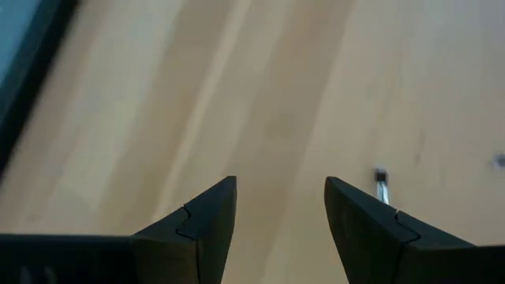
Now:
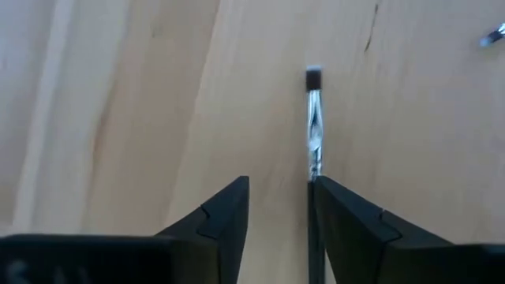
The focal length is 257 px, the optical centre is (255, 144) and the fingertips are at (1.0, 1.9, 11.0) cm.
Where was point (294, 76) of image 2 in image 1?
[366, 171]
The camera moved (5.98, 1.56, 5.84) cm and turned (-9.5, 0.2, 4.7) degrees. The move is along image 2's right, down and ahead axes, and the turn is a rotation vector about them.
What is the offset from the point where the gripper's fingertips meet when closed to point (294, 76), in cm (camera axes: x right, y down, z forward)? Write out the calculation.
Same point in image 1: (366, 171)
Lens distortion: small
Without the rotation = (366, 171) rotated by (9.5, -0.2, -4.7) degrees = (365, 119)
Disparity in x = 365 − 294 = 71 px
Pixels from centre = 365 − 255 = 110 px
Depth = (focal length × move right − pixels from centre × move ahead) ÷ disparity = (257 × 5.98 − 110 × 5.84) ÷ 71 = (1536.86 − 642.4) ÷ 71 = 894.46 ÷ 71 = 12.6 cm
Right of the camera = (x − centre x) × depth ÷ focal length = (294 − 255) × 12.6 ÷ 257 = 1.9 cm
Down from the camera = (y − centre y) × depth ÷ focal length = (76 − 144) × 12.6 ÷ 257 = -3.3 cm
From the fingertips = (right, down, depth) − fingertips = (1.9, -3.3, 12.6) − (1.0, 1.9, 11.0) = (0.9, -5.2, 1.6) cm
Would the fingertips close on that exact spot? no
